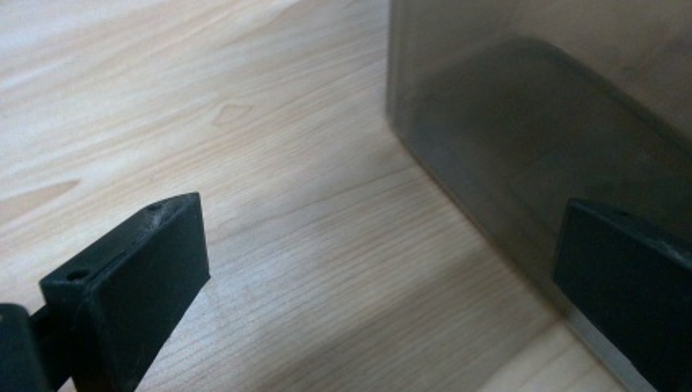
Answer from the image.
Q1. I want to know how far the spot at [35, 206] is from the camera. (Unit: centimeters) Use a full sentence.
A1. The spot at [35, 206] has a depth from the camera of 15 centimeters.

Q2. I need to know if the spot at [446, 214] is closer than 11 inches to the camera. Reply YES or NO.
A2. YES

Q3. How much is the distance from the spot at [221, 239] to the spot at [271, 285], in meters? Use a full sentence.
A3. The spot at [221, 239] and the spot at [271, 285] sit about 0.03 meters from each other.

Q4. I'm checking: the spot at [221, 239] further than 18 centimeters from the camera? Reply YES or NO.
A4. NO

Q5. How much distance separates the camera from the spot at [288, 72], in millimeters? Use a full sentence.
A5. The spot at [288, 72] is at a depth of 192 millimeters.

